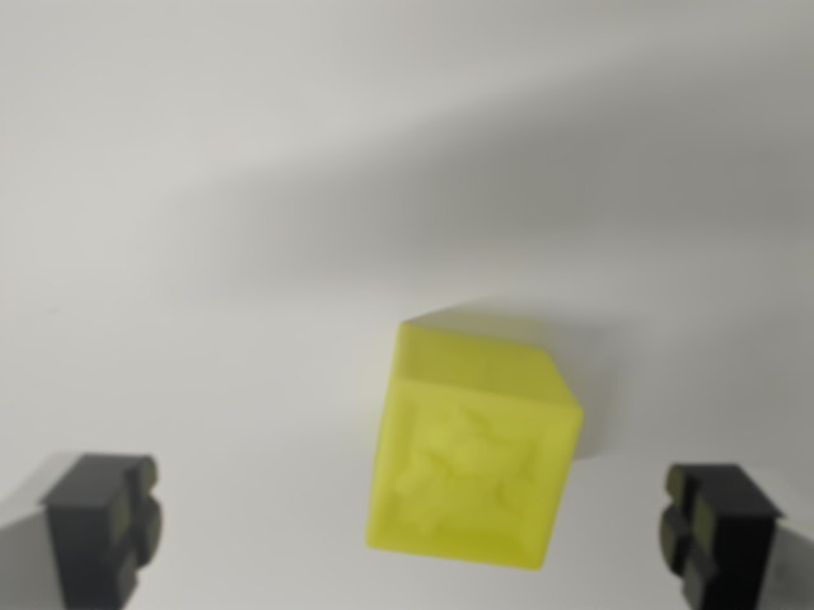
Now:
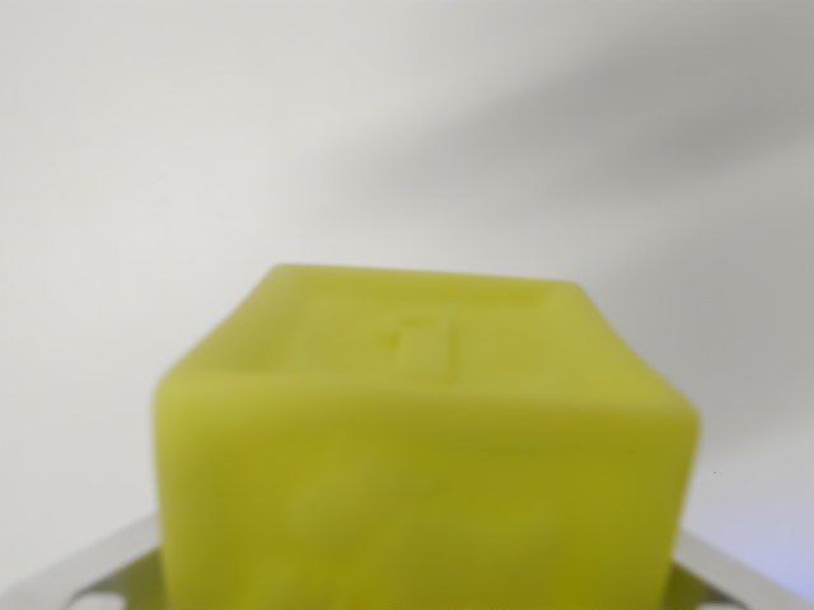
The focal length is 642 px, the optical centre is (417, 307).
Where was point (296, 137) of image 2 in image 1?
[283, 278]
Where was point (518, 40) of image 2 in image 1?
[642, 176]
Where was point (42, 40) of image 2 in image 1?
out of view
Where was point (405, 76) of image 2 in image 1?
[461, 209]
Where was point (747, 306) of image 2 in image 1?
out of view
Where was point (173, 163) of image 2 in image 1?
[86, 294]
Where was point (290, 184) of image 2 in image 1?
[266, 343]
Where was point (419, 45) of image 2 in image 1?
[489, 166]
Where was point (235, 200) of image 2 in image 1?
[179, 356]
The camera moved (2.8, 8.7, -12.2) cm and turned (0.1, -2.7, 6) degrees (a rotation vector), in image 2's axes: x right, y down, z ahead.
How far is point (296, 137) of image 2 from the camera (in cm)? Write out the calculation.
Same point in image 1: (283, 278)
Lens distortion: small
Without the rotation = (283, 278) rotated by (-0.1, 2.7, -6) degrees = (312, 292)
Shift in y = 292 − 137 = 155 px
Pixels from centre = 292 − 307 = -15 px
Depth = (focal length × move down − pixels from centre × move ahead) ÷ shift = (642 × 8.7 − (-15) × (-12.2)) ÷ 155 = (5585.4 − 183) ÷ 155 = 5402.4 ÷ 155 = 34.9 cm
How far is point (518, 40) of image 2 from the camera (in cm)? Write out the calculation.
Same point in image 1: (642, 176)
Lens distortion: small
Without the rotation = (642, 176) rotated by (-0.1, 2.7, -6) degrees = (661, 150)
Shift in x = 661 − 518 = 143 px
Pixels from centre = 661 − 417 = 244 px
Depth = (focal length × move right − pixels from centre × move ahead) ÷ shift = (642 × 2.8 − 244 × (-12.2)) ÷ 143 = (1797.6 − (-2976.8)) ÷ 143 = 4774.4 ÷ 143 = 33.4 cm
